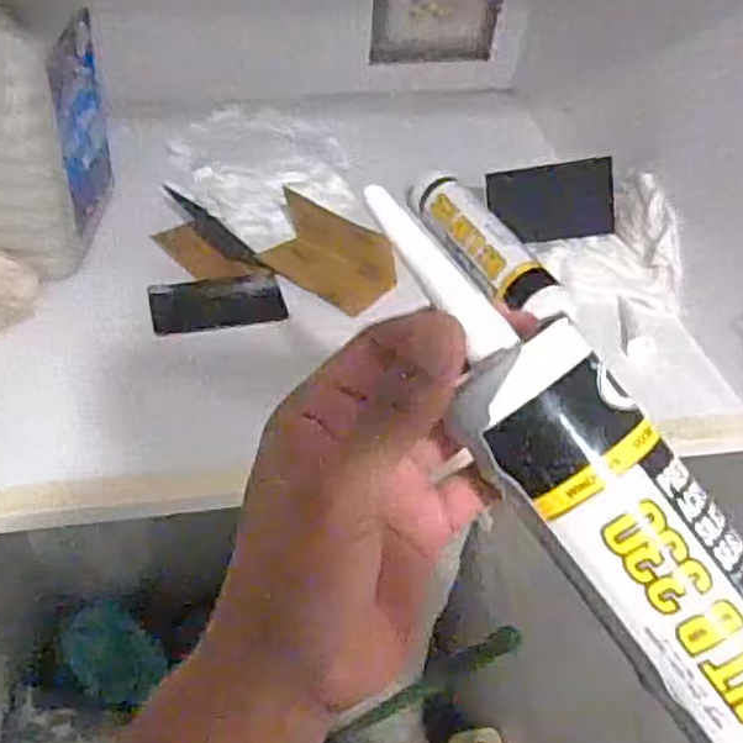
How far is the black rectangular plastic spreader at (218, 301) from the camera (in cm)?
71.3
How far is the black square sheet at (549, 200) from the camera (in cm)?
76.6
